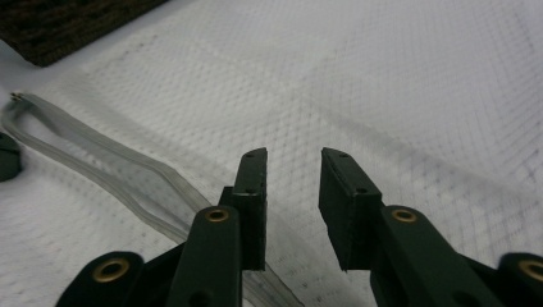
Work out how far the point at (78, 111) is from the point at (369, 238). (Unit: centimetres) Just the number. 19.3
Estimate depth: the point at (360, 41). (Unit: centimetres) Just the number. 21.0
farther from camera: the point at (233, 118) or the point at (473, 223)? point at (233, 118)
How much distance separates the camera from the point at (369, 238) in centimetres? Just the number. 7.3
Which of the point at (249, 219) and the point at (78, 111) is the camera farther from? point at (78, 111)
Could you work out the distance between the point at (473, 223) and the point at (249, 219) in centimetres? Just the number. 11.5
